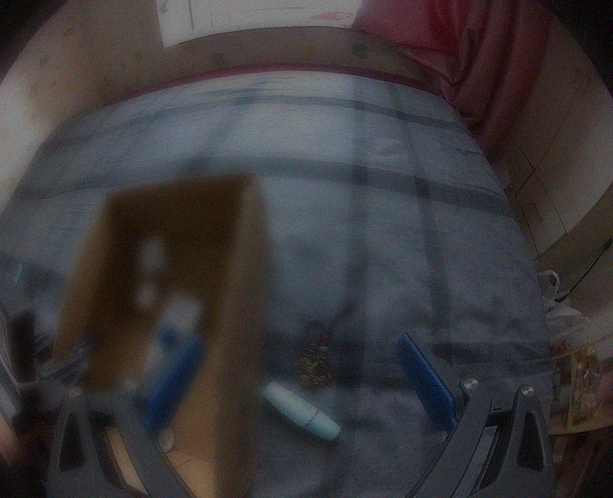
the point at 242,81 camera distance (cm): 58.8
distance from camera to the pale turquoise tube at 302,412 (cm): 19.9
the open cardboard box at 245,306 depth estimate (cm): 18.3
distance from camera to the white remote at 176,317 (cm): 23.7
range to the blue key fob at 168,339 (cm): 22.1
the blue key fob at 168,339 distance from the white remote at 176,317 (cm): 2.7
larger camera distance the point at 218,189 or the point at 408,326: point at 408,326
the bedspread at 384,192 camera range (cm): 35.9
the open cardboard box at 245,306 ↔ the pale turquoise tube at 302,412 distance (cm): 12.0
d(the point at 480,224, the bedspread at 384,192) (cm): 19.0
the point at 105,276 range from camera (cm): 22.5
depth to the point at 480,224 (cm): 32.8
